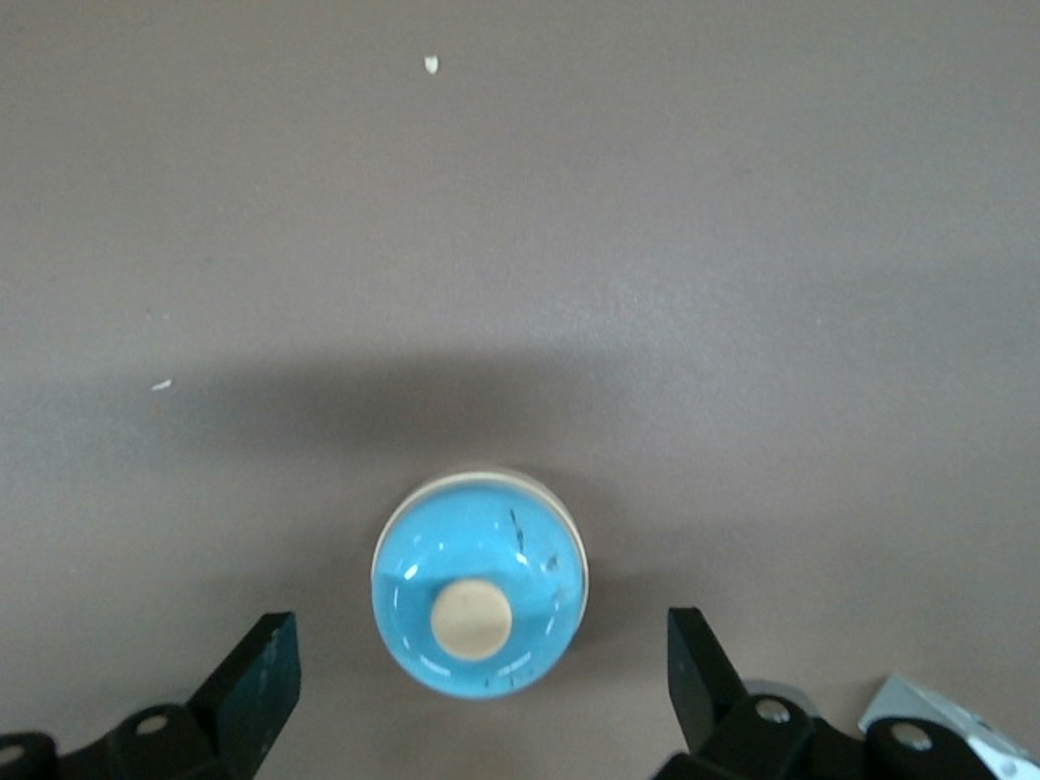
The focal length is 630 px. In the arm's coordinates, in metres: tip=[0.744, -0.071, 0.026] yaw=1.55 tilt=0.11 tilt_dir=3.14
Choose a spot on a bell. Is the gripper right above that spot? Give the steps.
Bell: at (481, 584)
Spot straight below the gripper: (482, 621)
Gap right in the image ≈ 0.001 m
Gap up in the image ≈ 0.011 m
Image right, in the arm's axes = (cos(yaw), sin(yaw)) = (cos(1.55), sin(1.55)) = (0.021, 1.000)
Image up, in the arm's axes = (-sin(yaw), cos(yaw)) = (-1.000, 0.021)
Move = gap right · image right + gap up · image up = 0.001 · (0.021, 1.000) + 0.011 · (-1.000, 0.021) = (-0.011, 0.001) m
New position = tip + move = (0.744, -0.071) + (-0.011, 0.001) = (0.733, -0.070) m
Distance to move = √((-0.011)² + 0.001²) = 0.011 m
Lined up (within 0.02 m)? 0.011 < 0.02, so yes
